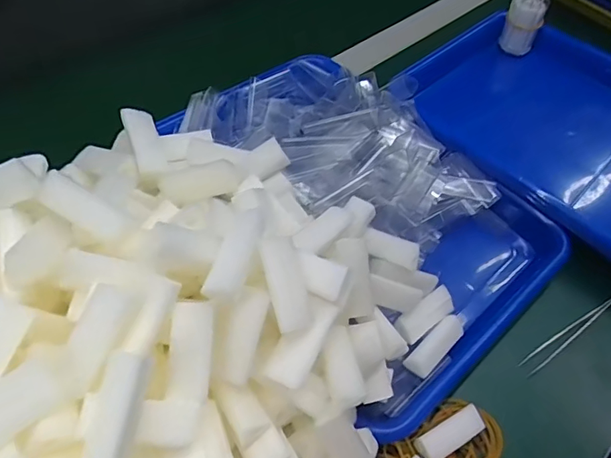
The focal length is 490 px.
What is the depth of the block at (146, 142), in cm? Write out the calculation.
Endpoints: (132, 108), (155, 176)
Physical size ~ 4.6 cm
Size in the image = sqrt((155 - 132)**2 + (176 - 108)**2) = 72 px
Distance from the camera = focal length * physical size / size in the image = 490 * 4.6 / 72 = 31.3 cm
